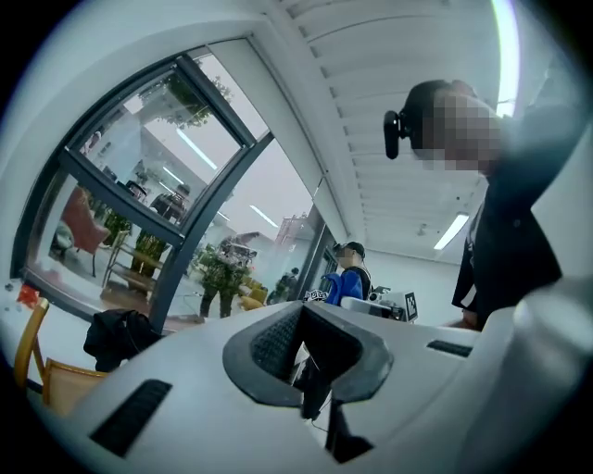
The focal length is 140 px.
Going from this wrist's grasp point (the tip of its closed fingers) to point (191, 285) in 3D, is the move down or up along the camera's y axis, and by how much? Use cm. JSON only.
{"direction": "down", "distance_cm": 29.3}

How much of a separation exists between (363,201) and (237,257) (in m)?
2.149

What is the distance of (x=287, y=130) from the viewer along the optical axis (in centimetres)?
105.9

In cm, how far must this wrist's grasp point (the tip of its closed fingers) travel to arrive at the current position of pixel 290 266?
166.0

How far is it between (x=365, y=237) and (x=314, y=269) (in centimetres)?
194.0

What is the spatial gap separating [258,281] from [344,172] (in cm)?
165.4

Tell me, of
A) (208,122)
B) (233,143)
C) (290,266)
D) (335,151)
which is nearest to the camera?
(208,122)

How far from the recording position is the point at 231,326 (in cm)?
6.4

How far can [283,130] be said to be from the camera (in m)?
1.019

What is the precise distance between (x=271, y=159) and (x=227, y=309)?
1355mm

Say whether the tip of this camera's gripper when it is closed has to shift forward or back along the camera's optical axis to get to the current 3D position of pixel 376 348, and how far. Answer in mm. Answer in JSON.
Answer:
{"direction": "back", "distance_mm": 63}

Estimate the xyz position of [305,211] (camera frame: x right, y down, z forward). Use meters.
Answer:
(0.071, -0.296, 1.745)

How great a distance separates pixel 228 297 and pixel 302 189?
1343mm

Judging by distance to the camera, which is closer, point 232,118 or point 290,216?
point 232,118

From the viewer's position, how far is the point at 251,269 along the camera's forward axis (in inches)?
48.32

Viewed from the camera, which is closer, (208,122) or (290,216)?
(208,122)

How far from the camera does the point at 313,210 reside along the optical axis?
1930 mm

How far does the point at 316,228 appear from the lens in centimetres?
212.2

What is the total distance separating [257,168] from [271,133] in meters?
0.319

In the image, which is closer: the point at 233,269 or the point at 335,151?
the point at 233,269

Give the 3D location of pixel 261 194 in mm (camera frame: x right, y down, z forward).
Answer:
(-319, -338, 1133)

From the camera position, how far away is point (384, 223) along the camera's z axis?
2557 mm

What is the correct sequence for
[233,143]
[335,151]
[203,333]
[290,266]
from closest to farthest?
[203,333] → [233,143] → [335,151] → [290,266]

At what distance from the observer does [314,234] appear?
2117mm

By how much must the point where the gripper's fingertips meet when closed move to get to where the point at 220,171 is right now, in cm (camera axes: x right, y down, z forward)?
(-52.6, -46.6, 68.5)

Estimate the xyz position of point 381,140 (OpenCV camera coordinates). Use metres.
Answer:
(0.914, -1.065, 1.263)

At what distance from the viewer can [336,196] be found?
2.064 metres
